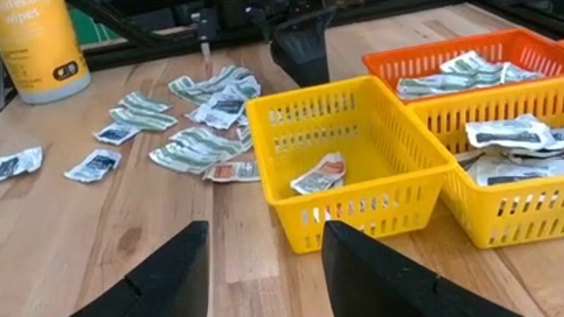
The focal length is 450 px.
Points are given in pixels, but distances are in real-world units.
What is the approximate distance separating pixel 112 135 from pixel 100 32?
0.392m

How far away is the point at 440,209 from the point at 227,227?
0.149 m

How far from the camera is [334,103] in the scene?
391mm

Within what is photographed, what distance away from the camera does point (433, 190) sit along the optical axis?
0.911ft

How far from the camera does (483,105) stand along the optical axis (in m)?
0.348

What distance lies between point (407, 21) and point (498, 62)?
0.903 feet

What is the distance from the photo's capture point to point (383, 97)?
358mm

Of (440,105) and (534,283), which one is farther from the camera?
(440,105)

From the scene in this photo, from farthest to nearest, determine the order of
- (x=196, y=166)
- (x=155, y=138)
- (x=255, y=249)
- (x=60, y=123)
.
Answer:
(x=60, y=123) > (x=155, y=138) > (x=196, y=166) > (x=255, y=249)

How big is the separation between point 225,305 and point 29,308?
0.136m

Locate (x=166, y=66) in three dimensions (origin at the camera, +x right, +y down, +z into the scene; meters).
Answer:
(-0.177, -0.141, 0.665)

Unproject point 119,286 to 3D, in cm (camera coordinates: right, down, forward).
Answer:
(-2.6, 2.1, 6.9)

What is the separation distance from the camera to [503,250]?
284 mm

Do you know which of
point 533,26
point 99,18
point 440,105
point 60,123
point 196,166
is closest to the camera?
point 440,105

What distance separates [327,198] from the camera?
0.265 meters

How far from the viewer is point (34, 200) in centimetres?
39.0

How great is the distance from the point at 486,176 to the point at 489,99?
2.69 inches

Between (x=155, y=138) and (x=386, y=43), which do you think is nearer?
(x=155, y=138)

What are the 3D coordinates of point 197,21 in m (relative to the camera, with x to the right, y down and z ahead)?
(-0.144, -0.233, 0.745)

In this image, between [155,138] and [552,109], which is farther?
[155,138]

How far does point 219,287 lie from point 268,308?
0.037 meters

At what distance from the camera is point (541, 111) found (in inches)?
13.99

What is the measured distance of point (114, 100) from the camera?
0.578 metres
